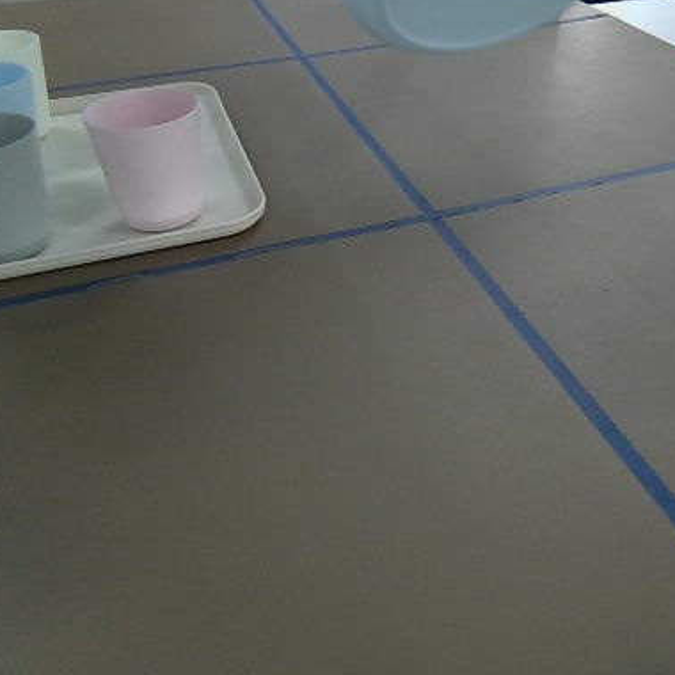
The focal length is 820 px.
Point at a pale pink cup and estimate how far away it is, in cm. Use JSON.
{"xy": [144, 130], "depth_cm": 53.1}
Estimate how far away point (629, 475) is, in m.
0.386
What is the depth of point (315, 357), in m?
0.465
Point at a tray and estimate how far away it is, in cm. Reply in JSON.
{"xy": [89, 228], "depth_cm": 58.8}
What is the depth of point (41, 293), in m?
0.522
